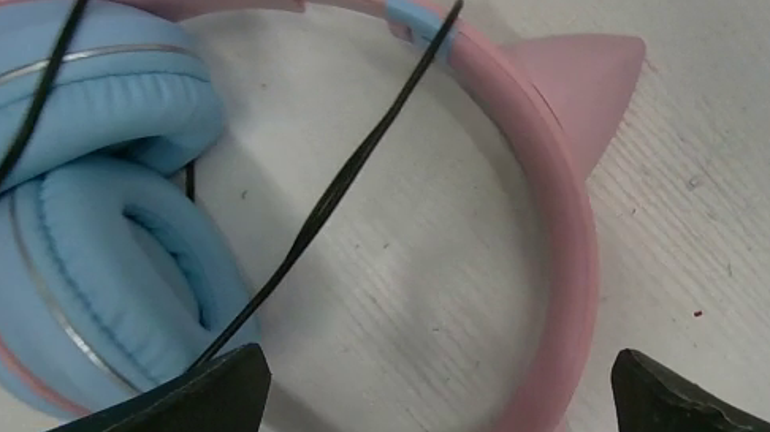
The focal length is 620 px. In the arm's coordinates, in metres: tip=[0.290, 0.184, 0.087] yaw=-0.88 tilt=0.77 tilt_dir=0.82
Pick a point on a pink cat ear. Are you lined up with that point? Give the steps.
Pink cat ear: at (585, 75)
Where the gripper would land if it went straight down: (471, 315)
Error right in the picture ~ 0.036 m
Error up in the picture ~ 0.080 m
Picture right, in the arm's axes = (cos(yaw), sin(yaw)) = (cos(-0.88), sin(-0.88)) = (0.637, -0.771)
Picture up, in the arm's axes = (-sin(yaw), cos(yaw)) = (0.771, 0.637)
Move = error right * picture right + error up * picture up = 0.036 * (0.637, -0.771) + 0.080 * (0.771, 0.637) = (0.085, 0.023) m
Goal = tip + move = (0.290, 0.184) + (0.085, 0.023) = (0.375, 0.207) m
Distance to move = sqrt(0.085**2 + 0.023**2) = 0.088 m
Lined up (within 0.02 m)? 0.088 >= 0.02, so no
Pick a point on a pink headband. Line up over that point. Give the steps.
Pink headband: at (556, 94)
Where the gripper would land if it went straight down: (471, 315)
Error right in the picture ~ 0.028 m
Error up in the picture ~ 0.074 m
Picture right, in the arm's axes = (cos(yaw), sin(yaw)) = (cos(-0.88), sin(-0.88)) = (0.637, -0.771)
Picture up, in the arm's axes = (-sin(yaw), cos(yaw)) = (0.771, 0.637)
Move = error right * picture right + error up * picture up = 0.028 * (0.637, -0.771) + 0.074 * (0.771, 0.637) = (0.075, 0.026) m
Goal = tip + move = (0.290, 0.184) + (0.075, 0.026) = (0.365, 0.210) m
Distance to move = sqrt(0.075**2 + 0.026**2) = 0.079 m
Lined up already (within 0.02 m)? 0.079 >= 0.02, so no
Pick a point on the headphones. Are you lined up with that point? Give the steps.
Headphones: at (100, 280)
Where the gripper would land if it went straight down: (471, 315)
Error right in the picture ~ -0.086 m
Error up in the picture ~ 0.018 m
Picture right, in the arm's axes = (cos(yaw), sin(yaw)) = (cos(-0.88), sin(-0.88)) = (0.637, -0.771)
Picture up, in the arm's axes = (-sin(yaw), cos(yaw)) = (0.771, 0.637)
Move = error right * picture right + error up * picture up = -0.086 * (0.637, -0.771) + 0.018 * (0.771, 0.637) = (-0.041, 0.078) m
Goal = tip + move = (0.290, 0.184) + (-0.041, 0.078) = (0.249, 0.262) m
Distance to move = sqrt((-0.041)**2 + 0.078**2) = 0.088 m
Lined up (within 0.02 m)? 0.088 >= 0.02, so no
